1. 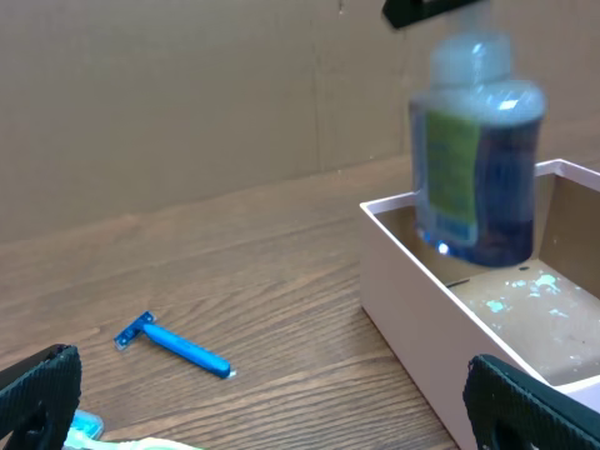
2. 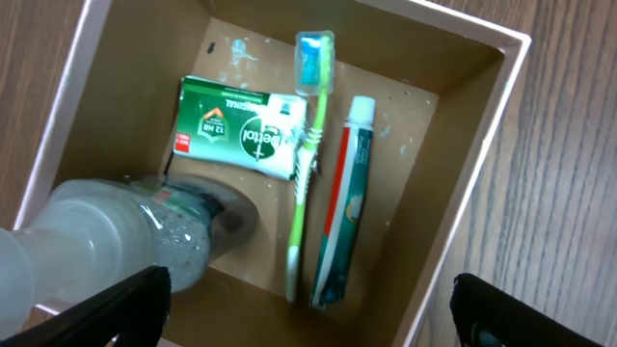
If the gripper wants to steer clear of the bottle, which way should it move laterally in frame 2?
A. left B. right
B
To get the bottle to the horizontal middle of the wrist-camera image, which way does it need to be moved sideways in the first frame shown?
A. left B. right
A
